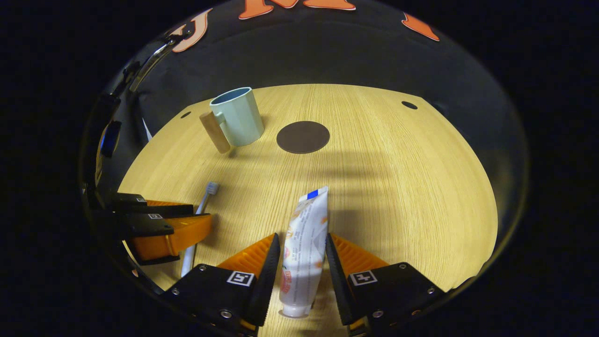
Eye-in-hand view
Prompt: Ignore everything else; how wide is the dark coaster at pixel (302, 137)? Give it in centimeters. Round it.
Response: roughly 9 cm

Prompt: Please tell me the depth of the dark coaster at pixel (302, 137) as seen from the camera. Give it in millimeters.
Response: roughly 246 mm

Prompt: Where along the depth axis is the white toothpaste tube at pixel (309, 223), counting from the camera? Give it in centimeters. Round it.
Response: roughly 14 cm

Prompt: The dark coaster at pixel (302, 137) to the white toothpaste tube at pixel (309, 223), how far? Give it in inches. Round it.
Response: roughly 7 in

